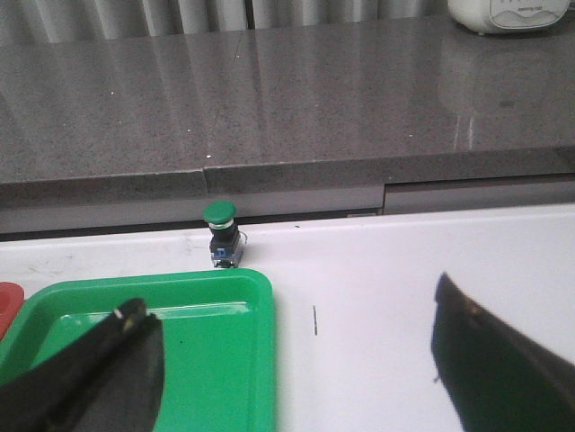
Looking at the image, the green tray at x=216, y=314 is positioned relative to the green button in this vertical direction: down.
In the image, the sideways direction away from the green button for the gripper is right.
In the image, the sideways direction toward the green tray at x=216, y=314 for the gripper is left.
